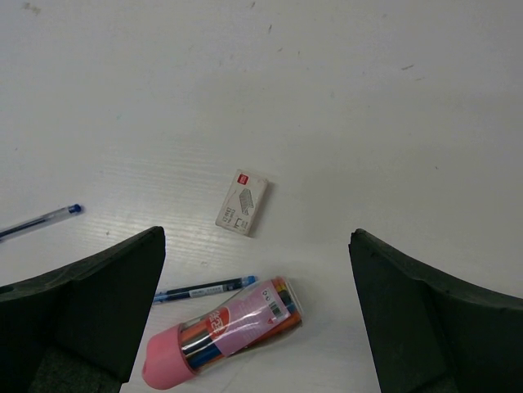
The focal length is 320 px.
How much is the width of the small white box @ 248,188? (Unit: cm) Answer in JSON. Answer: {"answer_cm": 3.0}
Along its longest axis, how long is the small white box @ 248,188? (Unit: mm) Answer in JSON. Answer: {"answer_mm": 54}
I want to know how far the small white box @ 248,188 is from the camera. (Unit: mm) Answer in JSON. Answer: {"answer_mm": 286}
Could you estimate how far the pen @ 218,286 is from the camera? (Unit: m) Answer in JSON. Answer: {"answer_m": 0.277}
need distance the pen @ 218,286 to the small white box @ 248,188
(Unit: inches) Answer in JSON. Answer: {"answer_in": 3.5}
